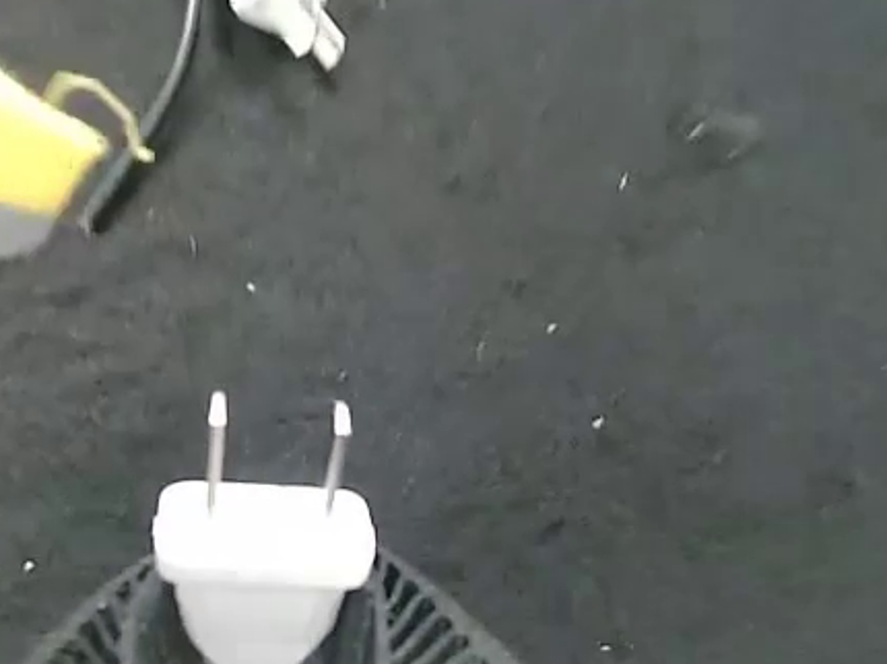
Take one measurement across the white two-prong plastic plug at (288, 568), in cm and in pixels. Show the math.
True size ≈ 2.4 cm
Edge pixels: (176, 593), (373, 550)
Size in the image = √((373 - 176)² + (593 - 550)²) = 202 px
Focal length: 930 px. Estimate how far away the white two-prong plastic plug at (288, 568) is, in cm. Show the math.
Depth = focal length × true size / size in the image = 930 × 2.4 / 202 = 11.0 cm
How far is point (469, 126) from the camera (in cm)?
20.9
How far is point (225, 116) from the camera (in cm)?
19.9
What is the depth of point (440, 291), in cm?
19.3
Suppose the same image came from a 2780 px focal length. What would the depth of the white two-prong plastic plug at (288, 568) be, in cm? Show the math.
Depth = focal length × true size / size in the image = 2780 × 2.4 / 202 = 33.0 cm
